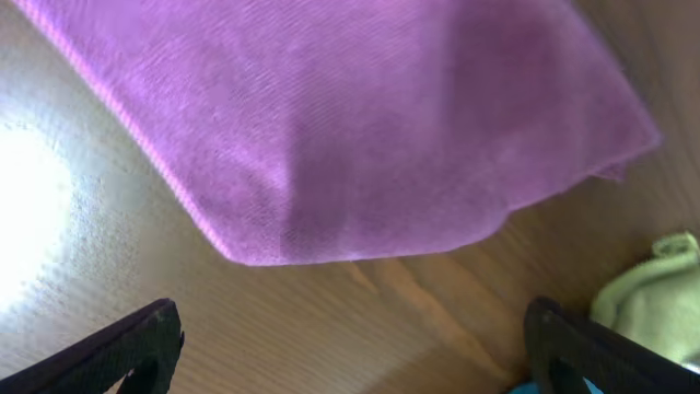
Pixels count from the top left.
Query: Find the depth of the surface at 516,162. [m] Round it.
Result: About 0.22 metres
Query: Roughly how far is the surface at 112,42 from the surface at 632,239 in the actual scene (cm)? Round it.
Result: About 35 centimetres
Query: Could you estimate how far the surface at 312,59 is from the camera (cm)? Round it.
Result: About 17 centimetres
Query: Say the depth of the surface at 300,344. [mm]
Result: About 202 millimetres
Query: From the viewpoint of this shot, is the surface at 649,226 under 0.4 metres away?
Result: Yes
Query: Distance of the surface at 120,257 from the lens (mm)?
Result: About 162 millimetres
